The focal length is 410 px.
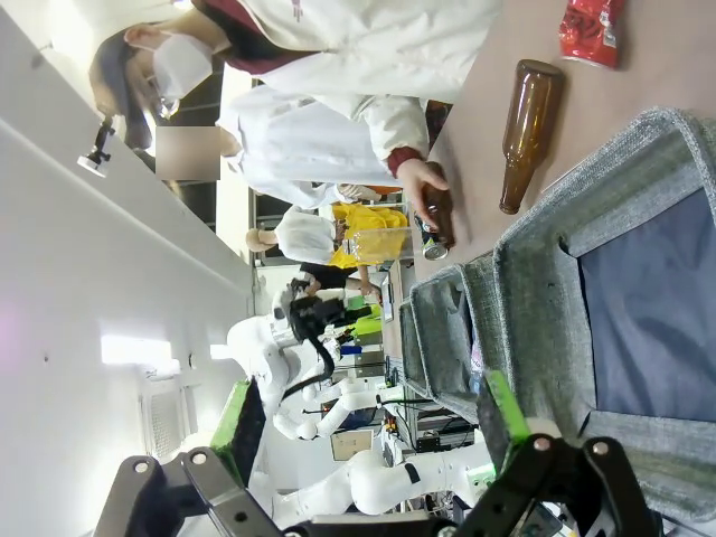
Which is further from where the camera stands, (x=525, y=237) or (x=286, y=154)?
(x=286, y=154)

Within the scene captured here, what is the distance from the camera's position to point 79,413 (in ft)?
5.887

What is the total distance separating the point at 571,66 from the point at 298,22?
0.446m

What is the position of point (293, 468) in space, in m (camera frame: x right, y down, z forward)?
(-0.824, 2.440, 4.731)

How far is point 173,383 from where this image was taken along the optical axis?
9.908ft

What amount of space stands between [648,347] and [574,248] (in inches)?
5.36

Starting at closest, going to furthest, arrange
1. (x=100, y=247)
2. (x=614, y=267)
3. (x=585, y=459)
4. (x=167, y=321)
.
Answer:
1. (x=585, y=459)
2. (x=614, y=267)
3. (x=100, y=247)
4. (x=167, y=321)

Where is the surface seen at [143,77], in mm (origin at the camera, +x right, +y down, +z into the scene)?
(-365, -337, 565)

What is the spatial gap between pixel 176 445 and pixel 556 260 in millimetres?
3224

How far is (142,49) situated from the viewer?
0.540 m

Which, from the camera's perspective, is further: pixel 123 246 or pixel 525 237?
pixel 123 246

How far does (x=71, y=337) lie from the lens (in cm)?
185.3

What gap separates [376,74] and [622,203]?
0.522 meters

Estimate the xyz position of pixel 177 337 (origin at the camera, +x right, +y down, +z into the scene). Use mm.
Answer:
(-1552, 523, 3221)

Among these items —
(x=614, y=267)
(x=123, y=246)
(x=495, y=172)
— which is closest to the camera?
(x=614, y=267)

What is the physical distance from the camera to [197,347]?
3.612 metres

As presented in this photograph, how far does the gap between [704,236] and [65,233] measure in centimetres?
257.7

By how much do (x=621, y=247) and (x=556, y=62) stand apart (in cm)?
22.1

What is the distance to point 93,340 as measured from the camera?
2064 millimetres

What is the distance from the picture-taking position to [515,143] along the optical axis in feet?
1.371

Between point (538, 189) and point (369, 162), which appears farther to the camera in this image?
point (369, 162)

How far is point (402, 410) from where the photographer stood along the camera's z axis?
2.333 metres

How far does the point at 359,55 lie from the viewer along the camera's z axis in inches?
24.94
